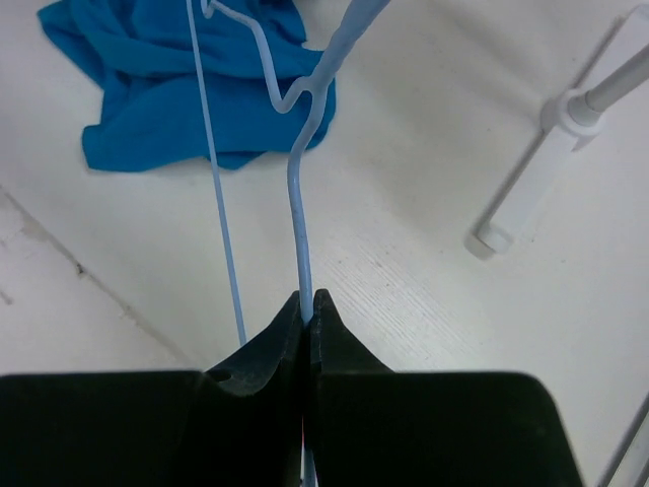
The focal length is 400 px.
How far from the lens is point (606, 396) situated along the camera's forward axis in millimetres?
375

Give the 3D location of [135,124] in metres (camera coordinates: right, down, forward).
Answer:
(-0.158, -0.101, 0.328)

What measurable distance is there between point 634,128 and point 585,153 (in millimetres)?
77

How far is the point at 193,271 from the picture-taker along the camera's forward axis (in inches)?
13.54

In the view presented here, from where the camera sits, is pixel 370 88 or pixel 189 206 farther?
pixel 370 88

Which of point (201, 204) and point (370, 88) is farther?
point (370, 88)

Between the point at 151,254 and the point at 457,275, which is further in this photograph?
the point at 457,275

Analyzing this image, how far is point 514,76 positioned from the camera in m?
0.440

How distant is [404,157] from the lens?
0.398m

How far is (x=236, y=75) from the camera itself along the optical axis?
13.38 inches

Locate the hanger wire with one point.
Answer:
[297,203]

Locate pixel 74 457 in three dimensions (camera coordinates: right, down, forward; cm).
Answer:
(-1.9, 1.6, 3.0)

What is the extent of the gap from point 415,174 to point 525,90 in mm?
171

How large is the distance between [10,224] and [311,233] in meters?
0.252

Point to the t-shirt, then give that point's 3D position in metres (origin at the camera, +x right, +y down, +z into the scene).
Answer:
(172, 91), at (-0.127, -0.127, 0.328)

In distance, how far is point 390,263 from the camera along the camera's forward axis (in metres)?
0.372

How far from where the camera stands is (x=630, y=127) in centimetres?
44.9

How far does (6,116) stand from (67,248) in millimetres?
133

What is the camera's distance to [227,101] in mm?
340
